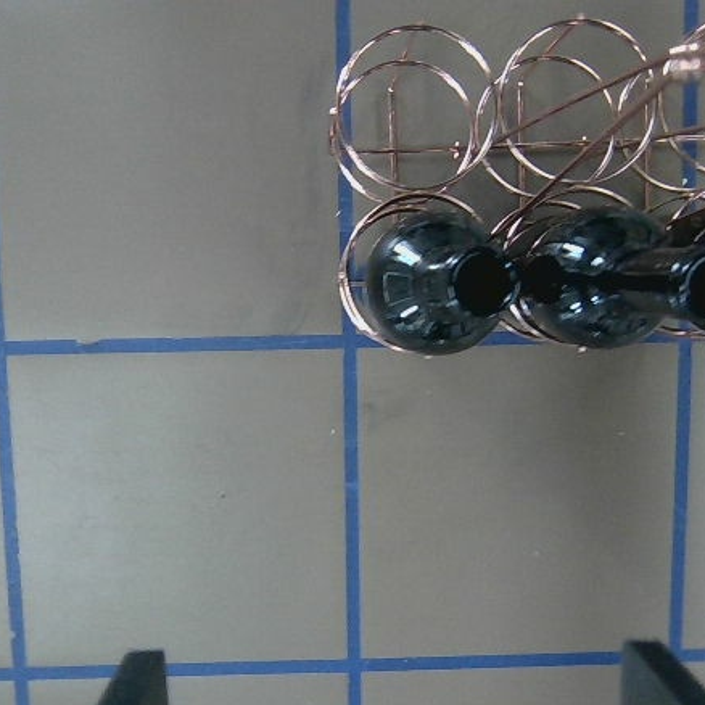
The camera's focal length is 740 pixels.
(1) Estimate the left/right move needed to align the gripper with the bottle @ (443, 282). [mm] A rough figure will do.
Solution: right: 28
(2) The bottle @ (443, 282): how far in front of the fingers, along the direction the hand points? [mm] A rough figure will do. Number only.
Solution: 120
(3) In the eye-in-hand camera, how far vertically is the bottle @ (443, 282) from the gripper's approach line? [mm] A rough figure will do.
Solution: up: 86
